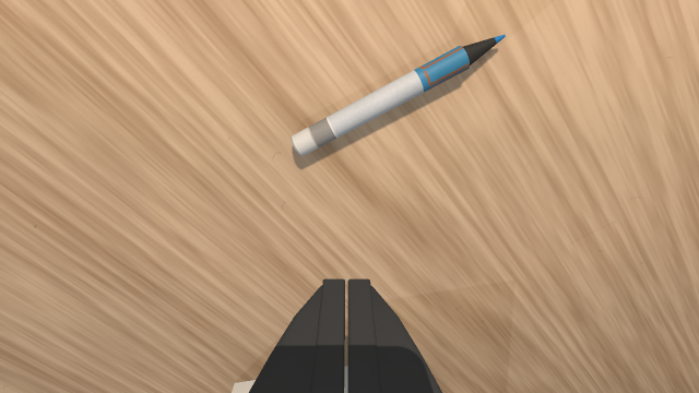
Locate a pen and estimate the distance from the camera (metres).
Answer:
(391,95), 0.139 metres

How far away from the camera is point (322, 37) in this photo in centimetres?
13.8

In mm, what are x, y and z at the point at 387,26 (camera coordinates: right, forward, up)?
(16, 138, 73)

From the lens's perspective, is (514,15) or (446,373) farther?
(446,373)

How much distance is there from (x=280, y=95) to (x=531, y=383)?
0.868 feet

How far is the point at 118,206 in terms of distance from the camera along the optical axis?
16.4 centimetres

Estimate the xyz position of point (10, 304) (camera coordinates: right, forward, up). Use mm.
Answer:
(-195, 183, -62)

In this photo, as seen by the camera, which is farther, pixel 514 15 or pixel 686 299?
pixel 686 299

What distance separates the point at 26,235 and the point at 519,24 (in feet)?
0.865

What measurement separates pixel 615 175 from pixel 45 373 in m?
0.365

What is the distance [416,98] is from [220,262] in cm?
13.7

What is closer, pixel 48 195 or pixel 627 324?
pixel 48 195

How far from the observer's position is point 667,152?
0.552ft

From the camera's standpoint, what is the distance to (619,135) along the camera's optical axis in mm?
163

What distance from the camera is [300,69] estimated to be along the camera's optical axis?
0.468ft

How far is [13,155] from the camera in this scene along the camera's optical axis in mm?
151

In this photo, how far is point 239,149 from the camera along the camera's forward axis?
0.155 meters

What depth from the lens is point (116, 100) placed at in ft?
0.471
